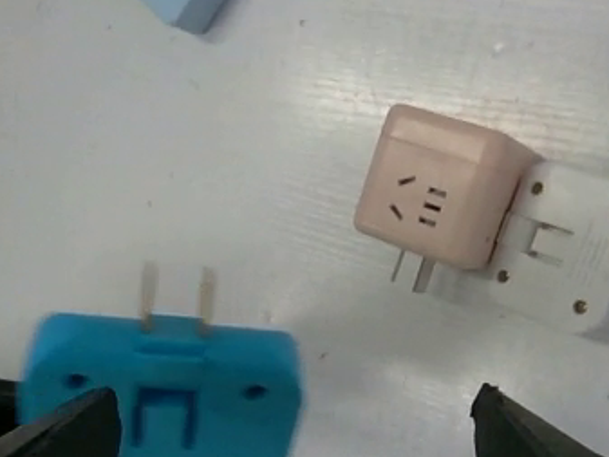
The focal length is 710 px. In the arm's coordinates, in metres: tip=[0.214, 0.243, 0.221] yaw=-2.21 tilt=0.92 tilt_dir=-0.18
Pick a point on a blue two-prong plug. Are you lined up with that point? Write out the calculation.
Blue two-prong plug: at (208, 396)
Where the gripper would land, going straight down: (537, 326)
Offset right in the image ≈ -0.025 m
Offset up in the image ≈ -0.001 m
Image right, in the arm's axes = (cos(yaw), sin(yaw)) = (cos(-2.21), sin(-2.21)) = (-0.597, -0.803)
Image up, in the arm's axes = (-sin(yaw), cos(yaw)) = (0.803, -0.597)
Move = offset right × image right + offset up × image up = -0.025 × (-0.597, -0.803) + (-0.001) × (0.803, -0.597) = (0.014, 0.021) m
Target = tip + move = (0.214, 0.243) + (0.014, 0.021) = (0.228, 0.264) m
Distance to move = √(0.014² + 0.021²) = 0.025 m
Lined up (within 0.02 m)? 0.025 ≥ 0.02, so no
